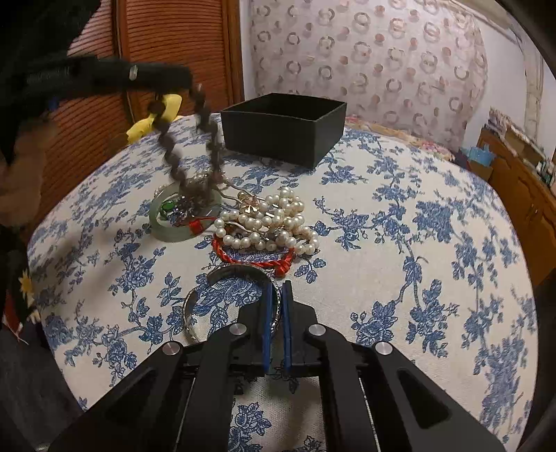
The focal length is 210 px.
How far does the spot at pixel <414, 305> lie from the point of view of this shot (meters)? 0.117 m
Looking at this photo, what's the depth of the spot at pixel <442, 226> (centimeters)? 16.4 cm
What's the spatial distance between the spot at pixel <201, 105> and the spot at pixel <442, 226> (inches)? 9.2 in
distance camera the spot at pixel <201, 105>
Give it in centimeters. 12.0 cm
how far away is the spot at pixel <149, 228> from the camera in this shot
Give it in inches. 6.8 in
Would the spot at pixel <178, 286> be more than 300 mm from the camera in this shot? No
